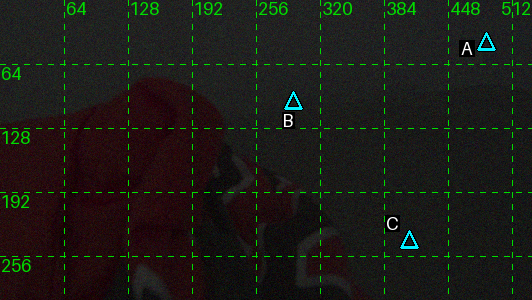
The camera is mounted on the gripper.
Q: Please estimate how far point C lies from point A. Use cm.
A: 60.7 cm.
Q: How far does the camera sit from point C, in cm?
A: 31.9 cm.
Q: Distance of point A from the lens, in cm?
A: 75.4 cm.
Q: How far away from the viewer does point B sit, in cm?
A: 63.4 cm.
